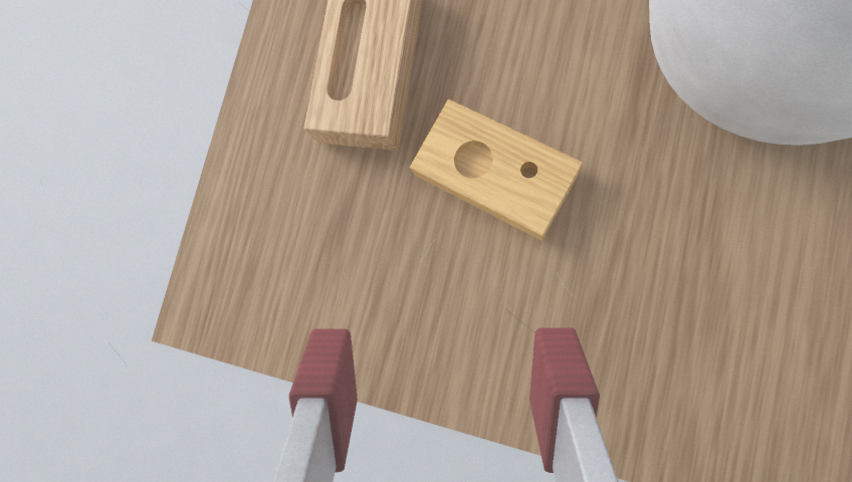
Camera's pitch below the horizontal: 77°
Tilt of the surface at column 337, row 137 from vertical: 0°
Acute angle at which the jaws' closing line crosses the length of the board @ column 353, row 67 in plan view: 81°
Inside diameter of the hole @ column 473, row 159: 0.017 m
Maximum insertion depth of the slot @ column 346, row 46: 0.007 m
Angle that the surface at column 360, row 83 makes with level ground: 0°
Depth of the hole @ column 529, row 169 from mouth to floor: 0.009 m
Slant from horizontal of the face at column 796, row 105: 84°
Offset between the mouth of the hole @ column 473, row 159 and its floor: 0.006 m
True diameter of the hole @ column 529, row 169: 0.007 m
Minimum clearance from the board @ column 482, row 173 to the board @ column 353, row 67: 0.013 m
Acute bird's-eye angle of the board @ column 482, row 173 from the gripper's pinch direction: 30°
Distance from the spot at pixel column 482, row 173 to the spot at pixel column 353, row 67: 0.080 m
